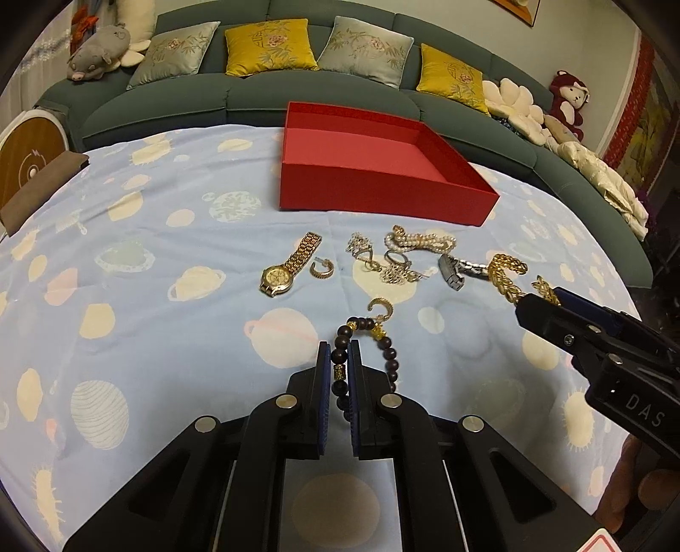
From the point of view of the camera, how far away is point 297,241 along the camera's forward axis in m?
0.215

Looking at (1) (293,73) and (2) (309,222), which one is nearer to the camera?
(2) (309,222)

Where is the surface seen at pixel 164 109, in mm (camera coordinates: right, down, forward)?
(-632, -628, 617)

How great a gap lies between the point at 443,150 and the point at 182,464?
44.3 centimetres

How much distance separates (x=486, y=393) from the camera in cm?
15.7

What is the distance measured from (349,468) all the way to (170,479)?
0.339ft

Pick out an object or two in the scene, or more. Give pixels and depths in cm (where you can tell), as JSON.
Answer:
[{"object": "blue planet-print cloth", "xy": [148, 276], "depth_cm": 16.5}, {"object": "empty red box", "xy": [382, 178], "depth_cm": 22.2}, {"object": "dark wooden bead bracelet", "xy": [384, 346]}, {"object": "gold watch", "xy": [289, 265], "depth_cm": 19.4}, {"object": "pearl bracelet", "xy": [420, 242]}, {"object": "brown pouch", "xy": [38, 187]}]

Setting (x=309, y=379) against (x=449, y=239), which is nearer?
(x=309, y=379)

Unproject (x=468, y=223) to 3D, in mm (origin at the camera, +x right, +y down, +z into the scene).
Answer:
(150, -74, 281)

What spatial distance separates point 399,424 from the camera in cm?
6.4

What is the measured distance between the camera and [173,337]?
0.468 ft

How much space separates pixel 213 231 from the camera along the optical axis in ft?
0.679

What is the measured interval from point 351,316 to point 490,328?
120mm

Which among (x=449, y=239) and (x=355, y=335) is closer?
(x=355, y=335)

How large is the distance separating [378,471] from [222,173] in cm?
31.6

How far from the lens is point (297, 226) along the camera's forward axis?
0.226m

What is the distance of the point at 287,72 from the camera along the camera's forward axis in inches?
31.97

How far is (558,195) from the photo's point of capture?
2.700ft
